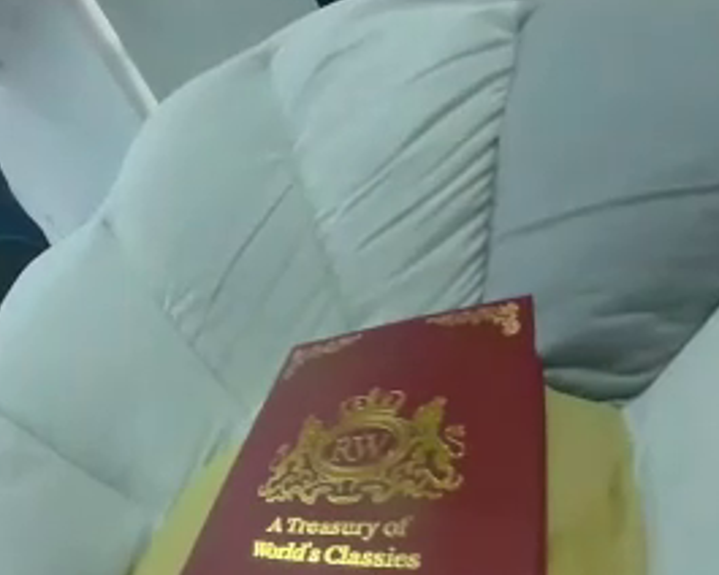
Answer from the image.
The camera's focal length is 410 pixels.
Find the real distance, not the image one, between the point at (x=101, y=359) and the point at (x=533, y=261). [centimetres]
39.2

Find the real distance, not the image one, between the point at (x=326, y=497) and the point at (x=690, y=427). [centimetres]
17.9

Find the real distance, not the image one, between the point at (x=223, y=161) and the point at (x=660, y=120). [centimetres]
34.6

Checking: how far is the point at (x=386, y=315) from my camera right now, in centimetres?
34.9

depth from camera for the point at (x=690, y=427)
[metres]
0.162

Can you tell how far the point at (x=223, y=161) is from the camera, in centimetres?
39.6

